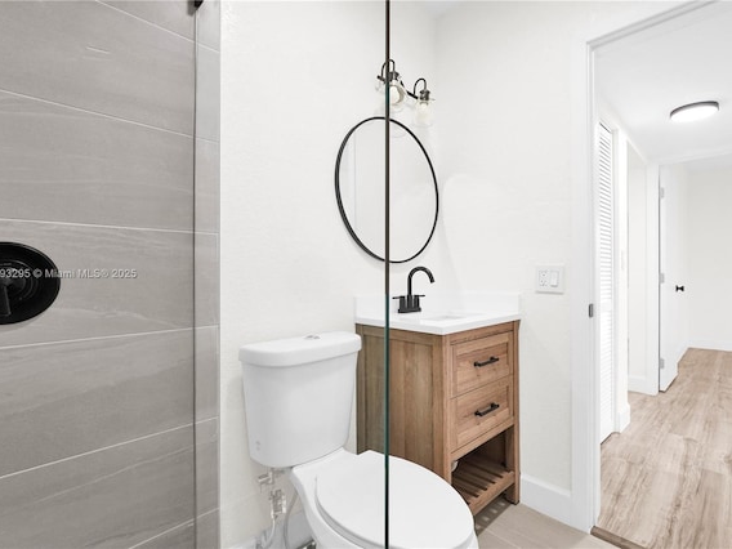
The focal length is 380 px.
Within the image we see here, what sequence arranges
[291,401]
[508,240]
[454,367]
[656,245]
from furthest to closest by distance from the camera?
[656,245]
[508,240]
[454,367]
[291,401]

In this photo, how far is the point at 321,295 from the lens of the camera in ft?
3.35

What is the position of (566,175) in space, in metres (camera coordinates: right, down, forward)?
(0.81, -0.40, 1.48)

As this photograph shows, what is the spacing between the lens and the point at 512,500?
1592 mm

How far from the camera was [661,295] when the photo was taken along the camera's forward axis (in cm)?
289

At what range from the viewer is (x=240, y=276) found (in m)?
0.88

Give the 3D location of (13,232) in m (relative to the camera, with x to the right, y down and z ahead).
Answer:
(-0.54, -0.06, 0.60)

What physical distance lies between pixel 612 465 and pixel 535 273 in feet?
3.88

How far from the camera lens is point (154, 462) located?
0.76m

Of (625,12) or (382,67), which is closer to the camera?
(382,67)

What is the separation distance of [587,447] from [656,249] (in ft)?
7.15

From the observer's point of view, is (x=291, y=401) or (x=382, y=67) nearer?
(x=382, y=67)

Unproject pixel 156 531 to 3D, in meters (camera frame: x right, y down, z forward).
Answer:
(-0.42, 0.52, 0.78)

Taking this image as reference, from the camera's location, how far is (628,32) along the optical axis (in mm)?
1343

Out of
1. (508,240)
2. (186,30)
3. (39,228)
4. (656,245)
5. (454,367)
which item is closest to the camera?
(39,228)

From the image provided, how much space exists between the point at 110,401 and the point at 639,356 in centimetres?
351

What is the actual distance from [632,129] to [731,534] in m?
2.43

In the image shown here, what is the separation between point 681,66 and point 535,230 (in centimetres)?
128

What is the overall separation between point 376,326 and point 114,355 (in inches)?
19.6

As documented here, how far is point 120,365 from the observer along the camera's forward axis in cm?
71

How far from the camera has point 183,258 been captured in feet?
2.58

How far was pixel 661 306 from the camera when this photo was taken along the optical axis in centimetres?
290

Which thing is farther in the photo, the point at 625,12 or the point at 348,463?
the point at 625,12
